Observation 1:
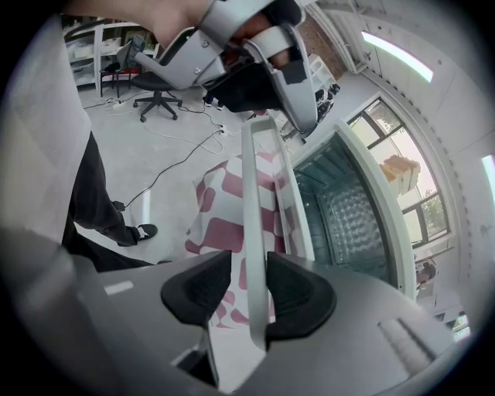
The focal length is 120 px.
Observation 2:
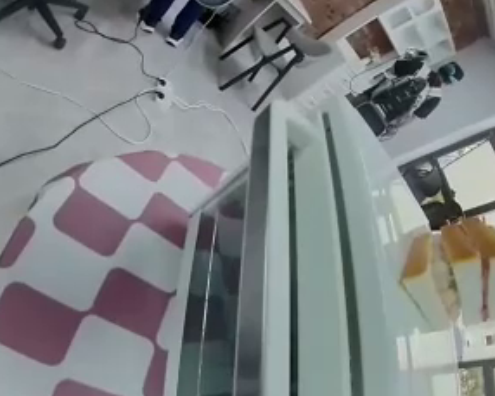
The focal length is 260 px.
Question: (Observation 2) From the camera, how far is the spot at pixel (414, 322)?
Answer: approx. 12.7 cm

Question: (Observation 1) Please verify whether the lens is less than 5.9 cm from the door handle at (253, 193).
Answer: no

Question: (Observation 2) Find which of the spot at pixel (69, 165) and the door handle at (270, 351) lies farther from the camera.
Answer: the spot at pixel (69, 165)

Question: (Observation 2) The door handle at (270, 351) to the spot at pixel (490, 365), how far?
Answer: approx. 320.8 cm

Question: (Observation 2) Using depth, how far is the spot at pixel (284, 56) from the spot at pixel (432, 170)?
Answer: approx. 137.6 cm

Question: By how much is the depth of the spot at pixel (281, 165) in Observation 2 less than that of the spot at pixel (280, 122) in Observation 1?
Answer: 253.0 cm

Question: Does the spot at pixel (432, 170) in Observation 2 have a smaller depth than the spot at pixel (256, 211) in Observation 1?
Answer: no

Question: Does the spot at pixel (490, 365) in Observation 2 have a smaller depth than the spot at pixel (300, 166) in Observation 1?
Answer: no

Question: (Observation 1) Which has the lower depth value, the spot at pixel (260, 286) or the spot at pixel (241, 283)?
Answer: the spot at pixel (260, 286)

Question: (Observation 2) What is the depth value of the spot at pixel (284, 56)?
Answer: approx. 203.6 cm

